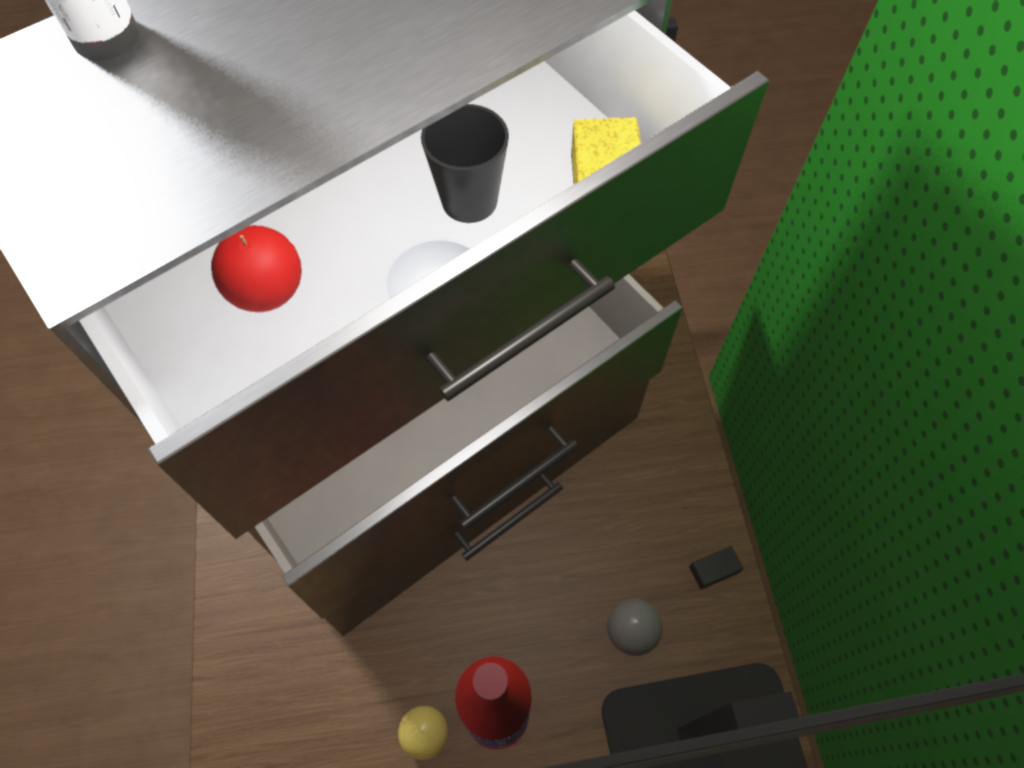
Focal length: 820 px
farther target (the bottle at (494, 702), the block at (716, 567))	The block.
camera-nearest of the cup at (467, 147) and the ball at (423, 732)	The cup.
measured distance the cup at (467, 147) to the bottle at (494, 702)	48.6 cm.
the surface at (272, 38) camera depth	59.6 cm.
